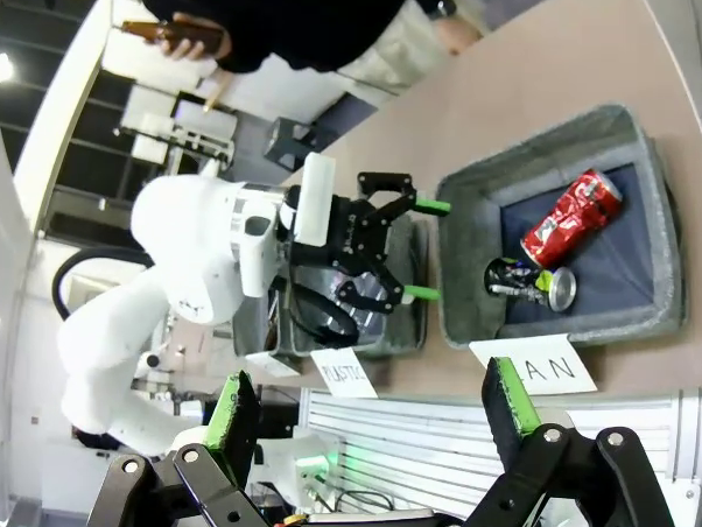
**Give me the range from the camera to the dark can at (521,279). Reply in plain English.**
The estimated depth of the dark can at (521,279) from the camera is 472 mm.

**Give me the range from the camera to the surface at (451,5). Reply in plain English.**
The estimated depth of the surface at (451,5) from the camera is 766 mm.

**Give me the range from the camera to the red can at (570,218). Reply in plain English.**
The estimated depth of the red can at (570,218) from the camera is 426 mm.

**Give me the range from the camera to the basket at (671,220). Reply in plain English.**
The estimated depth of the basket at (671,220) from the camera is 311 mm.

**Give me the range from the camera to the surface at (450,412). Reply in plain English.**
The estimated depth of the surface at (450,412) from the camera is 740 mm.

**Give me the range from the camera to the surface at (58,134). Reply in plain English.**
The estimated depth of the surface at (58,134) from the camera is 4129 mm.

